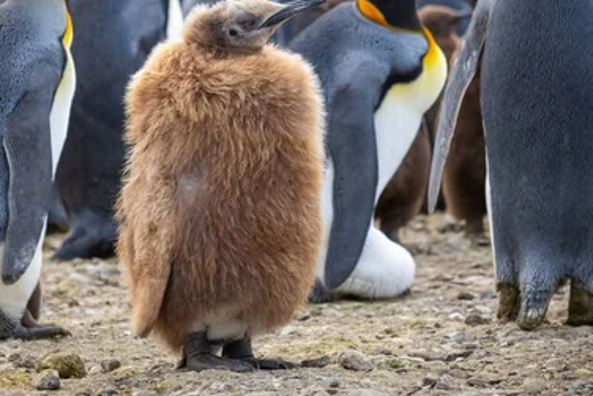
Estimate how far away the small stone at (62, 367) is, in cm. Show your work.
Edges: (38, 365), (86, 368)
Real size ≈ 13.5 cm
Size in pixels = √((86 - 38)² + (368 - 365)²) = 48 px
Focal length ≈ 2990 px
Depth = focal length × real size / size in pixels = 2990 × 13.5 / 48 = 840.9 cm
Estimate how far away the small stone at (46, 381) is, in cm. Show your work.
Edges: (32, 380), (61, 380)
Real size ≈ 7.7 cm
Size in pixels = 61 - 32 = 29 px
Depth = focal length × real size / size in pixels = 2990 × 7.7 / 29 = 793.9 cm
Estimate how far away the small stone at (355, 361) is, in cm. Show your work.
Edges: (338, 357), (372, 364)
Real size ≈ 9.3 cm
Size in pixels = √((372 - 338)² + (364 - 357)²) = 35 px
Depth = focal length × real size / size in pixels = 2990 × 9.3 / 35 = 794.5 cm
